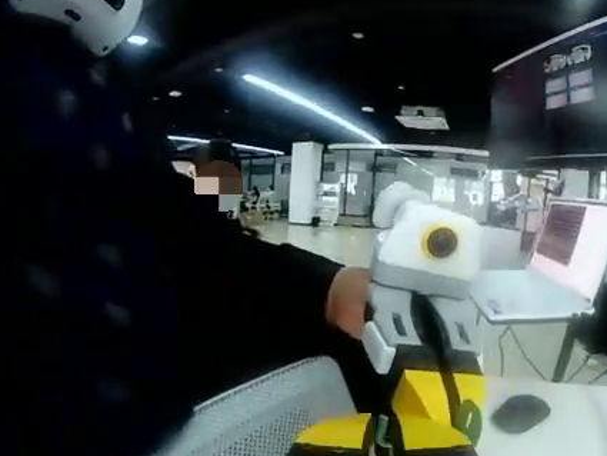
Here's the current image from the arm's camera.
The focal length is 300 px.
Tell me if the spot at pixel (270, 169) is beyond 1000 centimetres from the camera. No.
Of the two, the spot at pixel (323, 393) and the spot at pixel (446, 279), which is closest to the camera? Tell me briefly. The spot at pixel (446, 279) is nearer.
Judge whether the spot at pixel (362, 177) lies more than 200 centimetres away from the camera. Yes.
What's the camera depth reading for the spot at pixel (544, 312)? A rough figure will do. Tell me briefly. That's 43 centimetres.
